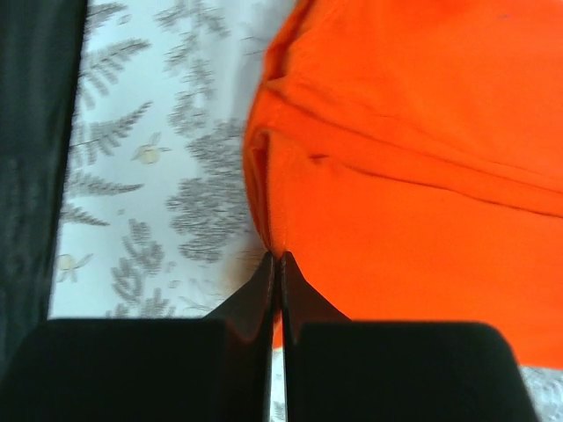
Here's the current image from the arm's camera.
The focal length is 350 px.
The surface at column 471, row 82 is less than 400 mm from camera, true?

Yes

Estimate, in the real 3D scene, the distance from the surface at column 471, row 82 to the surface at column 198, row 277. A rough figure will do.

191 mm

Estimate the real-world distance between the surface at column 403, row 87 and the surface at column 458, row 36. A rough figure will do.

43 mm

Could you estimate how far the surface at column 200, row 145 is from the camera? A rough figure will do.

185 mm

